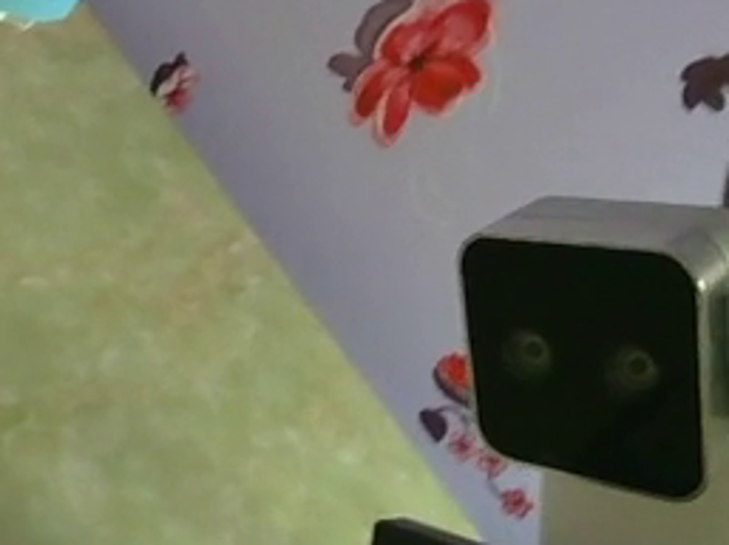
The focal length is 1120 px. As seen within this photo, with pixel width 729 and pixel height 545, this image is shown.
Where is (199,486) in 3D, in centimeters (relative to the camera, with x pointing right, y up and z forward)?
(-8.0, -10.4, 53.4)

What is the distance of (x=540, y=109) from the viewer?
27.89 inches

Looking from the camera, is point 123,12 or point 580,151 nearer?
point 580,151

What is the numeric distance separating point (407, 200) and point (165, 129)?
0.167 meters

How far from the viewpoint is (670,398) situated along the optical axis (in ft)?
0.577

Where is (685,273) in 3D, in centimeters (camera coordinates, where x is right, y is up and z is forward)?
(4.6, 0.0, 16.7)

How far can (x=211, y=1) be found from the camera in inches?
30.97

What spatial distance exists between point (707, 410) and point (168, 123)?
60.3 cm

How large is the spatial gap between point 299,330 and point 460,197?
0.466 feet

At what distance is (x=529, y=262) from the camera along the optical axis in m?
0.182

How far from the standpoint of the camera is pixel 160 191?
26.54 inches

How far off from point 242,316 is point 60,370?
157 millimetres

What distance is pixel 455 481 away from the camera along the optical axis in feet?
2.537

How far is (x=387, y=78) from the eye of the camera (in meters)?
0.745

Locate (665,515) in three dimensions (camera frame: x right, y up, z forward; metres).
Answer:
(0.051, -0.041, 0.195)

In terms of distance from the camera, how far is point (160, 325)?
23.25 inches

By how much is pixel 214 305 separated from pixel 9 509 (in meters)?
0.220

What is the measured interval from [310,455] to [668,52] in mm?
314

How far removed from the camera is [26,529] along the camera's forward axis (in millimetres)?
443
